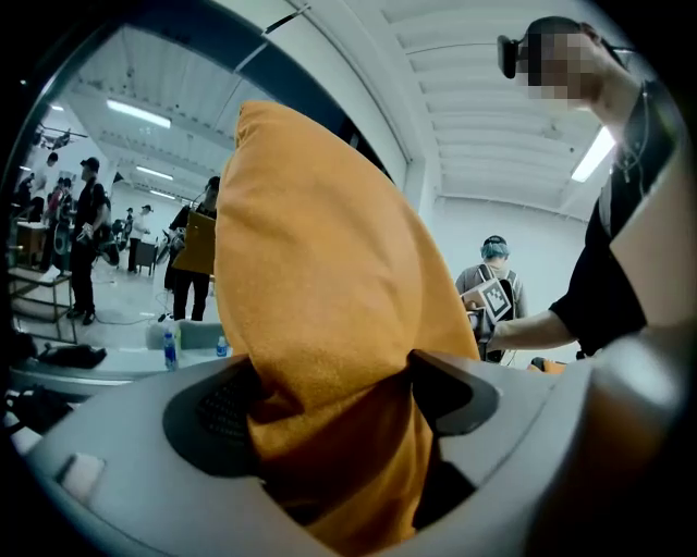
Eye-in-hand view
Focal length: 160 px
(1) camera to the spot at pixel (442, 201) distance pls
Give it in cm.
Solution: 225.7 cm
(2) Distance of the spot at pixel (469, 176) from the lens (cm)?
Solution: 179.9 cm
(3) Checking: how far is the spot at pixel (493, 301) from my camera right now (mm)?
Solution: 232 mm
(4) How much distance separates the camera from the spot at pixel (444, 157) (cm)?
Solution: 164.6 cm
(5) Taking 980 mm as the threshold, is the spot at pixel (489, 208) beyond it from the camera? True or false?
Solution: true
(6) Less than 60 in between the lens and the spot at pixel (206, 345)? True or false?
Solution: true
